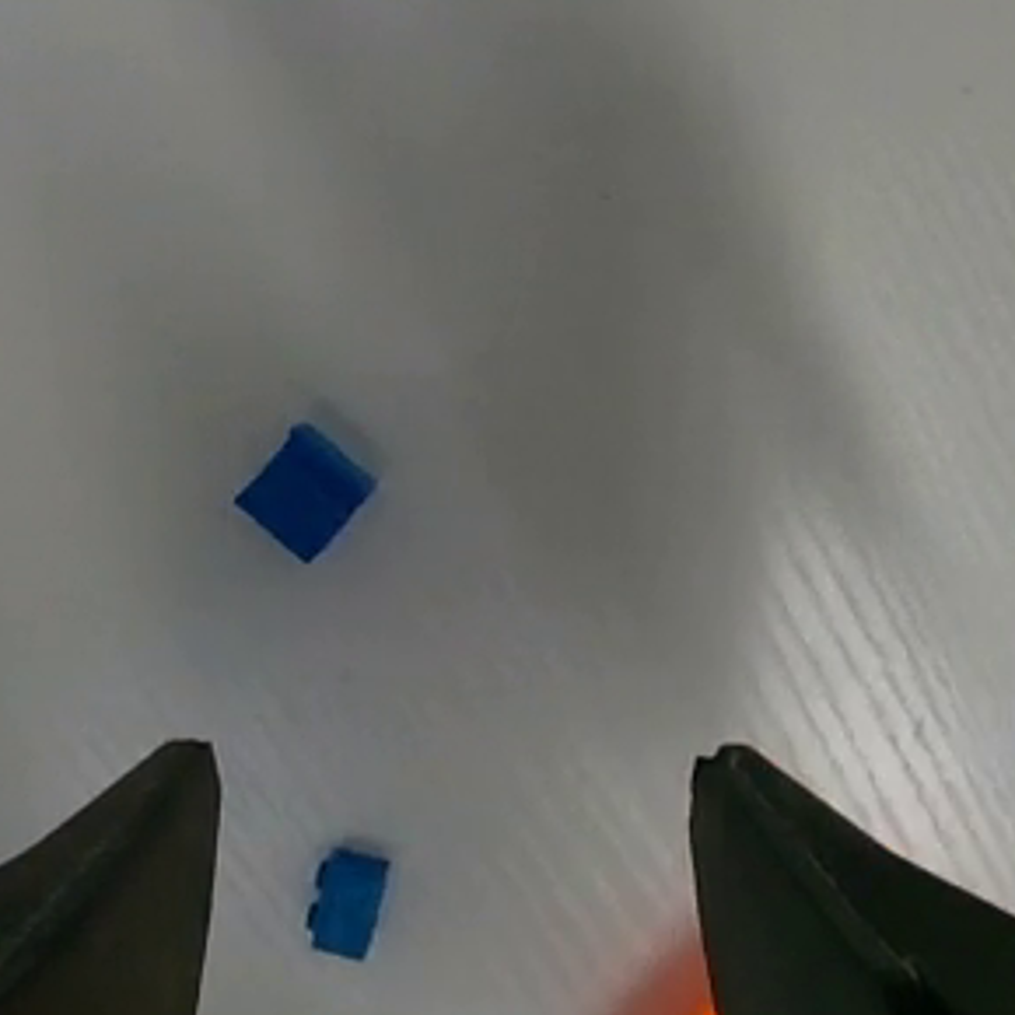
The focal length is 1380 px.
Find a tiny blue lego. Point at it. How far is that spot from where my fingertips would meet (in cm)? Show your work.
Where the fingertips would meet: pixel (451, 781), depth ≈ 14.9 cm
Tiny blue lego: pixel (306, 491), depth ≈ 22.1 cm
Forward = object depth - fingertip depth = 22.1 - 14.9 = 7.2 cm
Right of the fingertips ≈ -2.4 cm
Down from the fingertips ≈ -3.6 cm
Distance = √(forward² + right² + down²) = √(7.2² + (-2.4)² + (-3.6)²) = 8.4 cm
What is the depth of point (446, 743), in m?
0.23
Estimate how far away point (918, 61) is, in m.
0.20
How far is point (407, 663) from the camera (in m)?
0.23
